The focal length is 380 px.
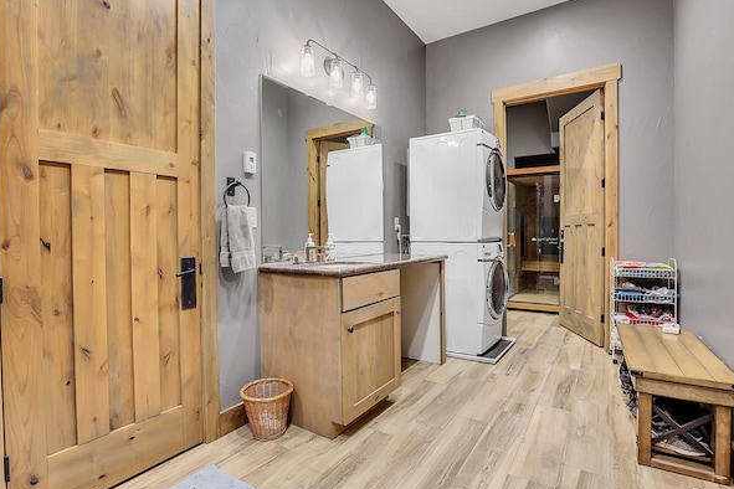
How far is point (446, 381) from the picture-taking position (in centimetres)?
268

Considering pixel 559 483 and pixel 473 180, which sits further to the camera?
pixel 473 180

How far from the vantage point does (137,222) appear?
166cm

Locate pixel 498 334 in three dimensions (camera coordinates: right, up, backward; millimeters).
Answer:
(1206, -823, -3511)

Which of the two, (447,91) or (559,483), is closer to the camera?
(559,483)

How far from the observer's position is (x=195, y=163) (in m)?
1.87

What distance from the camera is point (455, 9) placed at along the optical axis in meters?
3.54

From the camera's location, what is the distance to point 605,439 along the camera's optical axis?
1.88 meters

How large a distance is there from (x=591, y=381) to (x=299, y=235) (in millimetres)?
2210

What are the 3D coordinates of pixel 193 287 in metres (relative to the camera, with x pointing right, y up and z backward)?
(-0.84, -0.21, -1.86)

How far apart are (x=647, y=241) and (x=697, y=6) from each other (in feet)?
5.62

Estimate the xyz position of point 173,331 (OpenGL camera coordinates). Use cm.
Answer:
(-91, -41, -180)

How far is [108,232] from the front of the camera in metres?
1.58

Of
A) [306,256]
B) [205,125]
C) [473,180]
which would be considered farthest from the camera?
[473,180]

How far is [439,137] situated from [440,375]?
6.33 ft

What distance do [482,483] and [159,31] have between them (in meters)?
2.42

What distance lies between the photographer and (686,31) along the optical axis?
265 cm

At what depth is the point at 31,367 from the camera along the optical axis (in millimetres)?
1363

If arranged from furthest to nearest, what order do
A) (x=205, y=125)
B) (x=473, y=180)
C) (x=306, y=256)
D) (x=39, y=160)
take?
(x=473, y=180) > (x=306, y=256) > (x=205, y=125) > (x=39, y=160)

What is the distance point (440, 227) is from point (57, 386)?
266cm

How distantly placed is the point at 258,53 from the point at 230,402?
6.30 feet

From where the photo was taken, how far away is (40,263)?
1.39 metres

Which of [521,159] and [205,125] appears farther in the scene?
[521,159]
